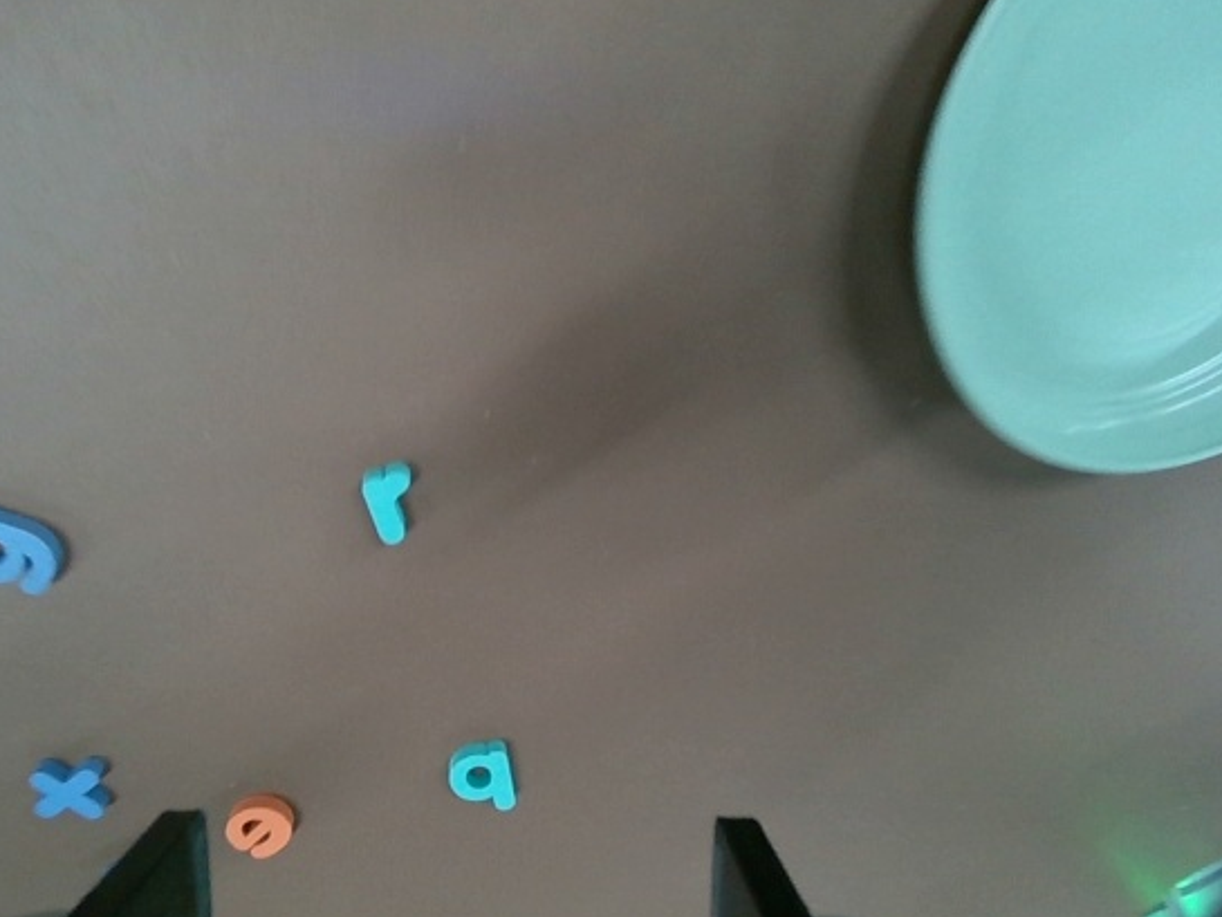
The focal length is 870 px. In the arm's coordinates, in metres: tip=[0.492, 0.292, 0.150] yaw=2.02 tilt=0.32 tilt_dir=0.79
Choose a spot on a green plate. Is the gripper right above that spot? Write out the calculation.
Green plate: at (1081, 164)
Spot straight below the gripper: (440, 512)
Gap right in the picture ≈ 0.212 m
Gap up in the picture ≈ 0.112 m
Picture right, in the arm's axes = (cos(yaw), sin(yaw)) = (cos(2.02), sin(2.02)) = (-0.434, 0.901)
Picture up, in the arm's axes = (-sin(yaw), cos(yaw)) = (-0.901, -0.434)
Move = gap right * picture right + gap up * picture up = 0.212 * (-0.434, 0.901) + 0.112 * (-0.901, -0.434) = (-0.193, 0.142) m
New position = tip + move = (0.492, 0.292) + (-0.193, 0.142) = (0.299, 0.434) m
Distance to move = sqrt((-0.193)^2 + 0.142^2) = 0.240 m
Lined up (within 0.02 m)? 0.240 >= 0.02, so no
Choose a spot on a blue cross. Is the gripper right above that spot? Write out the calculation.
Blue cross: at (68, 788)
Spot straight below the gripper: (440, 512)
Gap right in the picture ≈ -0.148 m
Gap up in the picture ≈ -0.104 m
Picture right, in the arm's axes = (cos(yaw), sin(yaw)) = (cos(2.02), sin(2.02)) = (-0.434, 0.901)
Picture up, in the arm's axes = (-sin(yaw), cos(yaw)) = (-0.901, -0.434)
Move = gap right * picture right + gap up * picture up = -0.148 * (-0.434, 0.901) + (-0.104) * (-0.901, -0.434) = (0.158, -0.088) m
New position = tip + move = (0.492, 0.292) + (0.158, -0.088) = (0.650, 0.204) m
Distance to move = sqrt(0.158^2 + (-0.088)^2) = 0.181 m
Lined up (within 0.02 m)? 0.181 >= 0.02, so no
